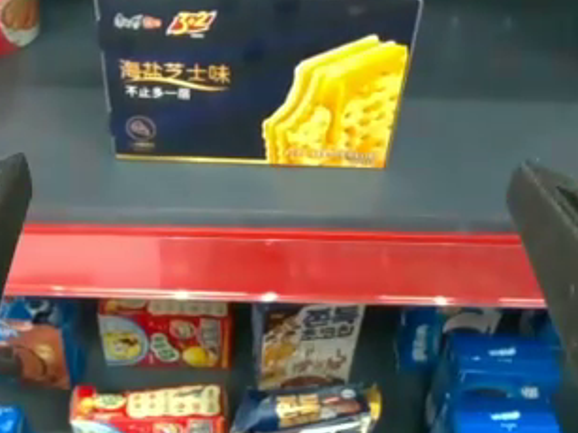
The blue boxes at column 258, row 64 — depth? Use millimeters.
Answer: It's about 306 millimeters away.
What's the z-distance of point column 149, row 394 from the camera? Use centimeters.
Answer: Estimated at 60.3 centimeters.
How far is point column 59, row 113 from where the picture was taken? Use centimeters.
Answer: 37.2 centimeters, roughly.
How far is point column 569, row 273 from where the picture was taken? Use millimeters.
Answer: Around 106 millimeters.
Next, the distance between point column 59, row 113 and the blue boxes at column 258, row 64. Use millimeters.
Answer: The distance is about 145 millimeters.
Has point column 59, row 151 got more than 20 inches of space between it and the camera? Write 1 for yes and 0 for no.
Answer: 0
